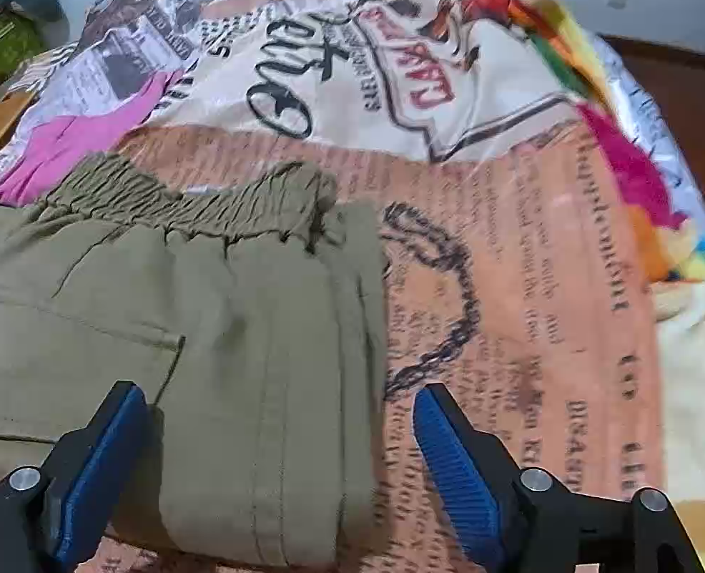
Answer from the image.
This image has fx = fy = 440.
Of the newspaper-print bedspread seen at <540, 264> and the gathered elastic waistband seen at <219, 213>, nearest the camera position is the gathered elastic waistband.
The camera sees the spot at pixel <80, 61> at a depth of 541 mm.
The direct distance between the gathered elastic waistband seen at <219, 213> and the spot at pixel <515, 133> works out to 223 mm.
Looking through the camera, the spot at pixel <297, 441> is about 116 mm away.
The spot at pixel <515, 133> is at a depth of 296 mm.
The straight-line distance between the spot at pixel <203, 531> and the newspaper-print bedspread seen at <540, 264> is 221 mm.
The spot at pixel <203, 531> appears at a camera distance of 98 mm.
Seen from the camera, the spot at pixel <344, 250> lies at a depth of 198 mm.
